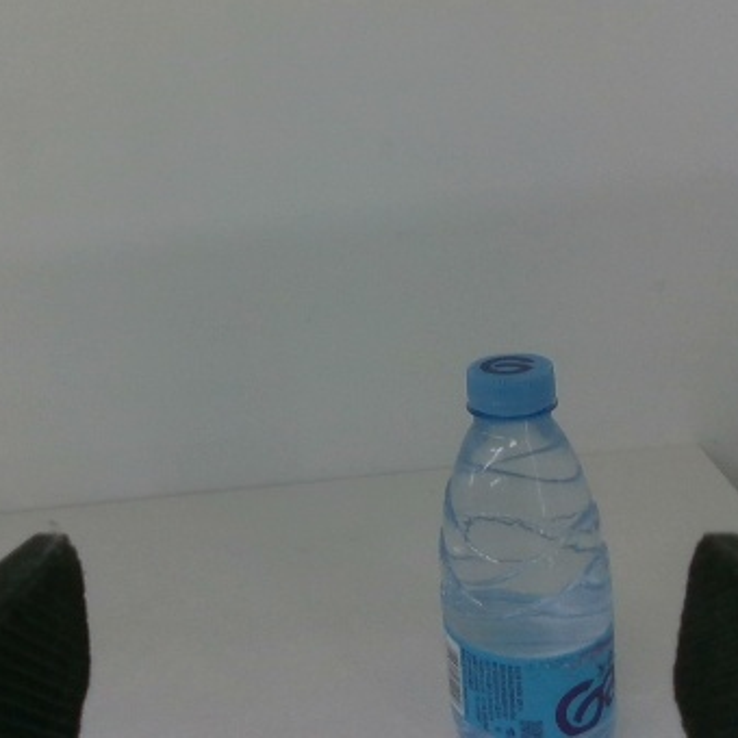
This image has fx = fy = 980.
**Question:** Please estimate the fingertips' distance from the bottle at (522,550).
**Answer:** Approximately 245 mm.

